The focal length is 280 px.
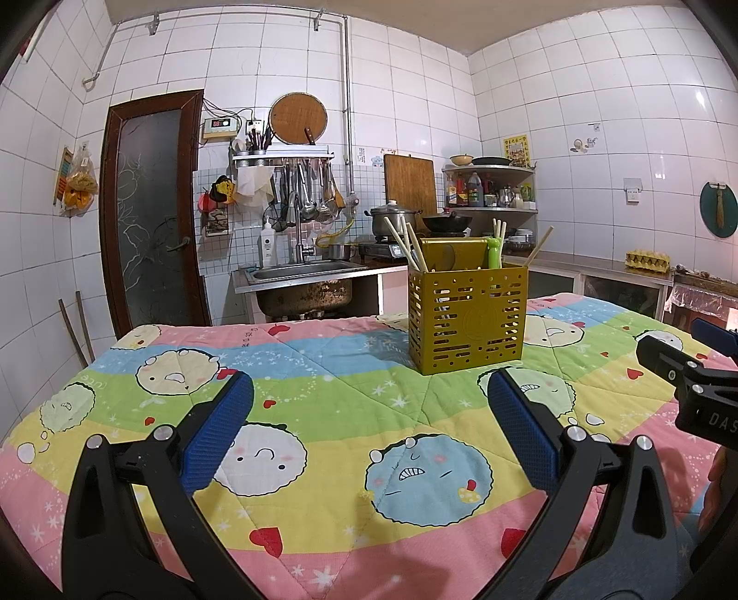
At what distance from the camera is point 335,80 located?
1500 mm

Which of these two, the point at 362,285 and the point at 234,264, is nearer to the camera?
the point at 362,285

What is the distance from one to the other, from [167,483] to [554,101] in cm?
250.2

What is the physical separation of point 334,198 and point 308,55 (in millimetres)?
1071

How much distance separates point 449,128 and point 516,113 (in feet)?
2.016

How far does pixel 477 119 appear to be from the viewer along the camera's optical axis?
2130 mm

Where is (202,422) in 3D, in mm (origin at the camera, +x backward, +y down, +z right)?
(-67, 37, -49)

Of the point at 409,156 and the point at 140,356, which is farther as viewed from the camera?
the point at 409,156

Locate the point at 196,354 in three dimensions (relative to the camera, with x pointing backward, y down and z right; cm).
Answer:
(-38.5, 9.5, -27.3)

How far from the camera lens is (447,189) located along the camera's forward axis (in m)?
2.039

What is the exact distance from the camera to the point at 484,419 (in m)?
0.234

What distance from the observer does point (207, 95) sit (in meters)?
1.161

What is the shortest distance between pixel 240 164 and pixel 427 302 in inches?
55.15

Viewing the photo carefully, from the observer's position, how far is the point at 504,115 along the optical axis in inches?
73.97

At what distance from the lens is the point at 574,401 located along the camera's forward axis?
0.756ft

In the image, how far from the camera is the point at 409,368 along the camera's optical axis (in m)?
0.353

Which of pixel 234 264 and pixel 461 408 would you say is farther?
pixel 234 264

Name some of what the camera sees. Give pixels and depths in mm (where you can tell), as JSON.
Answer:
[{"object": "door", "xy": [152, 207], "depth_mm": 1186}, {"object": "pot", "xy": [392, 219]}, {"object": "sink", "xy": [300, 272]}, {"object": "green utensil", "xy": [493, 252], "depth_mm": 384}, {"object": "corner shelf", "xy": [489, 184], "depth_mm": 1952}, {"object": "quilt-covered table", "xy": [323, 416], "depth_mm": 262}]
